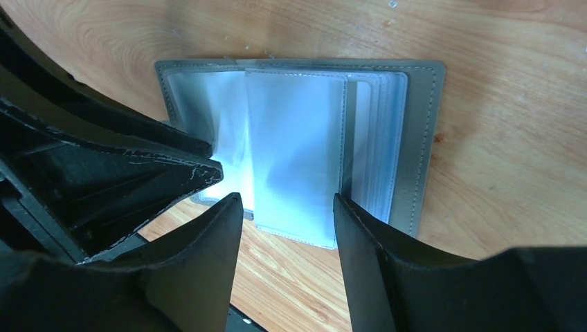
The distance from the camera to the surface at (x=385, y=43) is 0.129 metres.
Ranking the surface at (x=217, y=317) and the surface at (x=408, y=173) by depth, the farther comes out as the surface at (x=408, y=173).
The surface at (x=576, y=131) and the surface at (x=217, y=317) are 0.146 metres apart.
